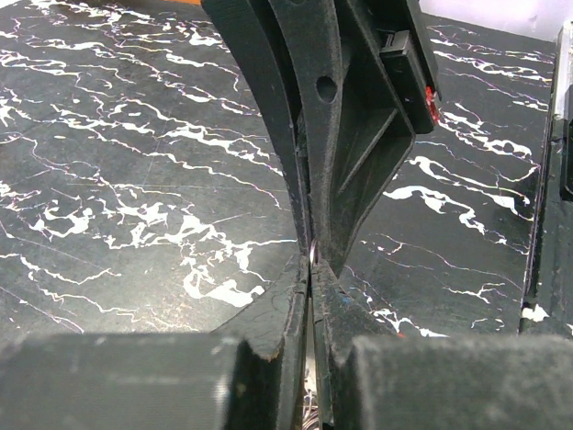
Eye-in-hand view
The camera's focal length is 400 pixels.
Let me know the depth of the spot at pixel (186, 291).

10.6 in

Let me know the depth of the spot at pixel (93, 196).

13.0 in

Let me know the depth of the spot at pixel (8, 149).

14.5 in

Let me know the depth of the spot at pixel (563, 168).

13.5 in

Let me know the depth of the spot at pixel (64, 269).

11.1 in

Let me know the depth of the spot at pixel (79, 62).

18.5 in

